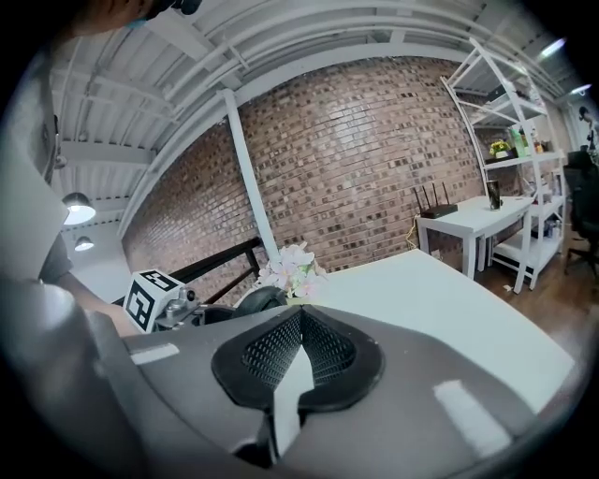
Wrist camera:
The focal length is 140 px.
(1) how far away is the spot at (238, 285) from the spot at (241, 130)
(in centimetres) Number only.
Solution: 158.5
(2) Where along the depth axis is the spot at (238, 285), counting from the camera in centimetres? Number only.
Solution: 149.8
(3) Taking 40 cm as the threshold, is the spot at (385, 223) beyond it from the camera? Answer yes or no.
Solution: yes
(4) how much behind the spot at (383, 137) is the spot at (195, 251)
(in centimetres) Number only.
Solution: 67.7
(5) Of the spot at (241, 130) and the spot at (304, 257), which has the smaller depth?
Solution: spot at (304, 257)
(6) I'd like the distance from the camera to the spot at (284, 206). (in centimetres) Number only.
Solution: 119.1
